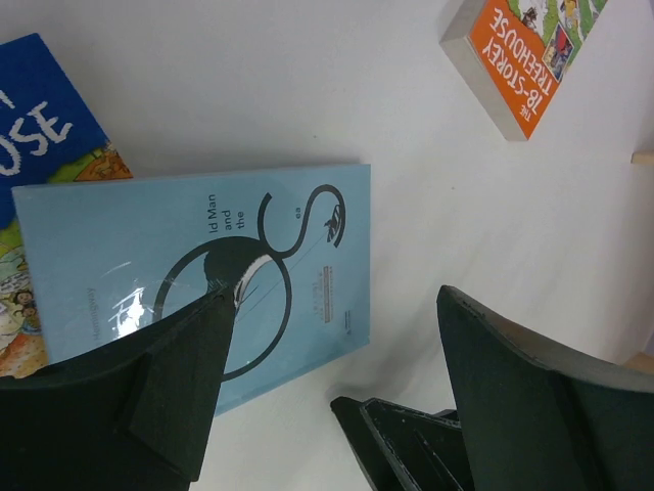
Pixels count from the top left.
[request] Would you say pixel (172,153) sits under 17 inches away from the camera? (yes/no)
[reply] yes
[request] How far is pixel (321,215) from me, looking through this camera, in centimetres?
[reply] 28 centimetres
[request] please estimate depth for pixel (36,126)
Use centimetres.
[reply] 17 centimetres
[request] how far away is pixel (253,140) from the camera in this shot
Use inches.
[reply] 10 inches
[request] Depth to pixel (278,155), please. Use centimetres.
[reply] 27 centimetres
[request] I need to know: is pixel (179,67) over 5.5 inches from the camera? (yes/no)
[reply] yes
